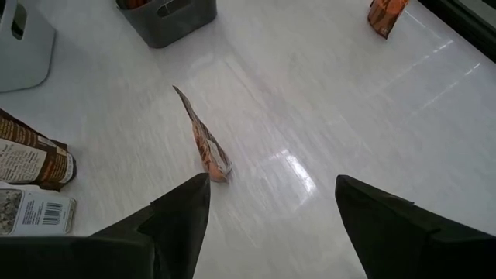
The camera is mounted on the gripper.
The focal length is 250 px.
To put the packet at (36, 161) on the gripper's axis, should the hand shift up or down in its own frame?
Move down.
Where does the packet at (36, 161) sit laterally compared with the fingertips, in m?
Probably 0.251 m to the left.
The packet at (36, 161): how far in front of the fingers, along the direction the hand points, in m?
0.156 m in the pointing direction.
